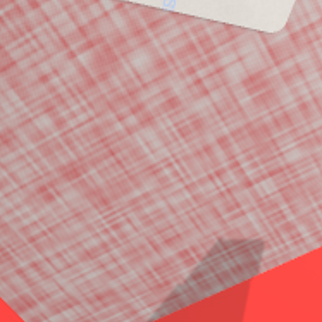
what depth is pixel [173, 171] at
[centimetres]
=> About 19cm from the camera.
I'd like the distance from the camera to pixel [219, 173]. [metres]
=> About 0.19m.
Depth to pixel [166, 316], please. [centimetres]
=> It's about 22cm away.
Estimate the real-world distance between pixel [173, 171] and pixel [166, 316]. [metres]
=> 0.06m or so.
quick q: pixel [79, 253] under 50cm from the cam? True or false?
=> True.
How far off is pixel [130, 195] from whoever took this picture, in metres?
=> Somewhere near 0.19m.
